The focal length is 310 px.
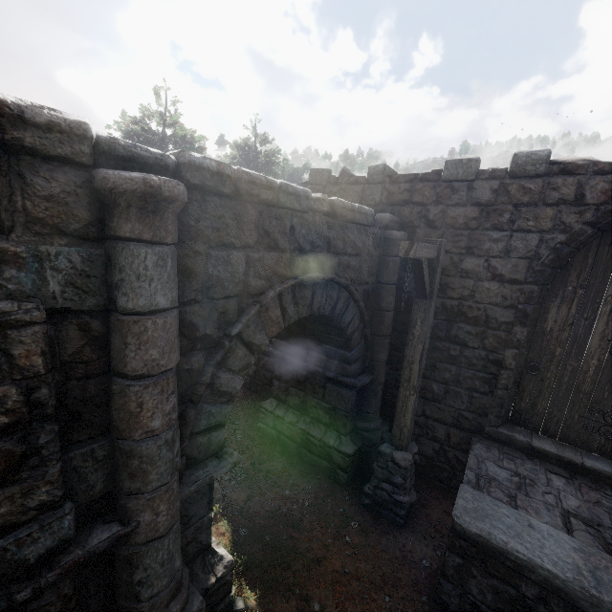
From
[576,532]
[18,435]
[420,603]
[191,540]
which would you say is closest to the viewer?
[18,435]

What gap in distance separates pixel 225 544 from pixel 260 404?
294cm

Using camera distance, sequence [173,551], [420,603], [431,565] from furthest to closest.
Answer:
[431,565]
[420,603]
[173,551]

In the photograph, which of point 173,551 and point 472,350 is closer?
point 173,551

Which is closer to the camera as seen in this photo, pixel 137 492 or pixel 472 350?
pixel 137 492

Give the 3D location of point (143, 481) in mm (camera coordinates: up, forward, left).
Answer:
(-1428, 2490, 1319)

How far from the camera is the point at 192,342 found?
2.88 m

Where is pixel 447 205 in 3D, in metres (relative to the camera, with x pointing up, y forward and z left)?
(1.80, 5.45, -2.51)

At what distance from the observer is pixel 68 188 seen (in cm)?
195

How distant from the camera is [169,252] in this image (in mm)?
2311

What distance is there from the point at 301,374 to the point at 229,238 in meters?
4.19

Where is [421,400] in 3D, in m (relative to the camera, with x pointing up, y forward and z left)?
(-1.92, 6.23, -2.35)

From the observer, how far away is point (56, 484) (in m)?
2.11

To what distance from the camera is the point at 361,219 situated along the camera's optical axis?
4.77 m

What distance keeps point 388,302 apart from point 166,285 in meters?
4.34

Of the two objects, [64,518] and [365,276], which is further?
[365,276]

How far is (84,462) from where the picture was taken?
2301 millimetres

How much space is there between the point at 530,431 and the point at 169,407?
6.19 meters

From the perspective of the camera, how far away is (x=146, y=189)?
79.4 inches

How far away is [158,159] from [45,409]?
1884 millimetres

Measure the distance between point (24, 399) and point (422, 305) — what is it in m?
4.64

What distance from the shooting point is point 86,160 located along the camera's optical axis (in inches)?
77.4

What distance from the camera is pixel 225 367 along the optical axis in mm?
3217
